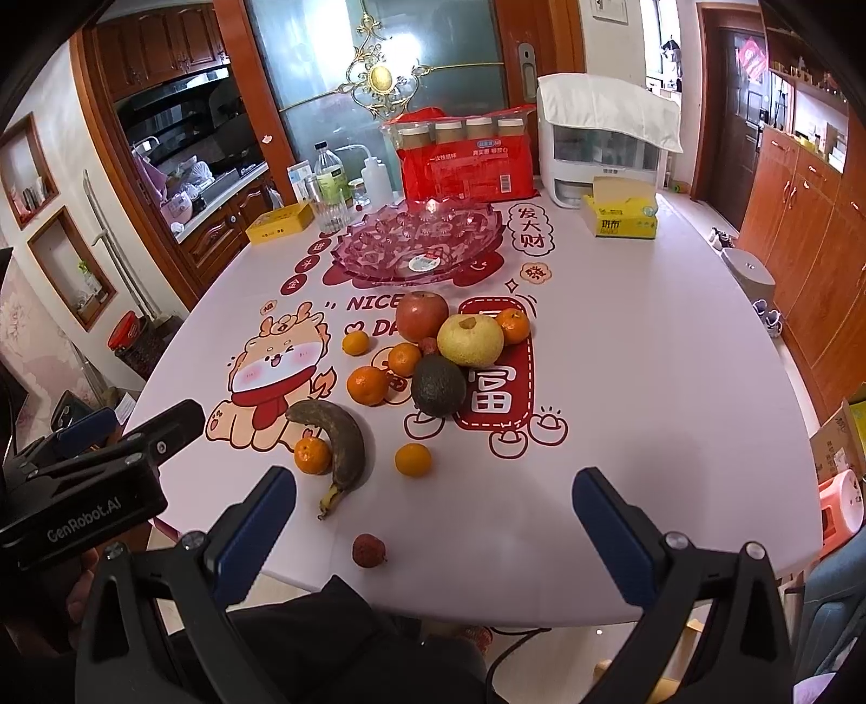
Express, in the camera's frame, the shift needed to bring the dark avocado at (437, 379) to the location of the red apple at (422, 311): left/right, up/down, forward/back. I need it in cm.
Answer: 1.7 cm left, 8.0 cm up, 7.0 cm forward.
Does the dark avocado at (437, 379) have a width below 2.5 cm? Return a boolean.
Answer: False
